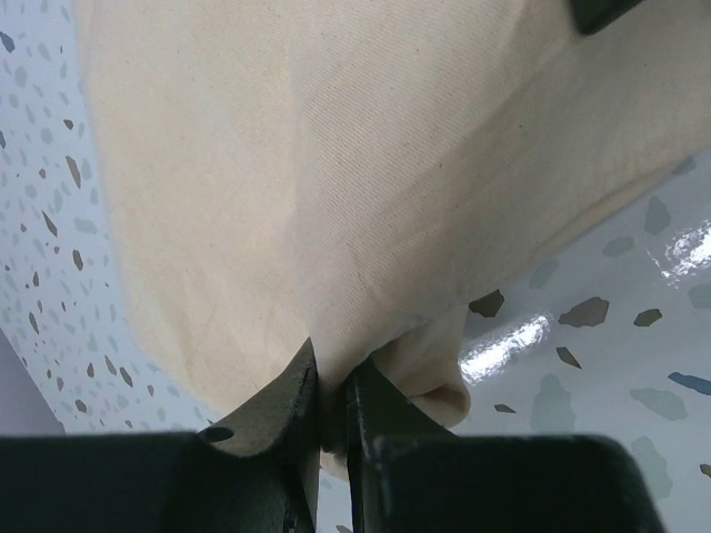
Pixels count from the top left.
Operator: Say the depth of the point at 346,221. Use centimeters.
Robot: 9.8 cm
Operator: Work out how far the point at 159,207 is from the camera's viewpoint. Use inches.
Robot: 7.1 in
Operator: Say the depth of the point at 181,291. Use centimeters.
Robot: 18.2 cm
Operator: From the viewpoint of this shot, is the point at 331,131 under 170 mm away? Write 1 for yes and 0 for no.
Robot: 1
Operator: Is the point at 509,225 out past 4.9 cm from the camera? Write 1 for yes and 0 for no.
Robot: 1
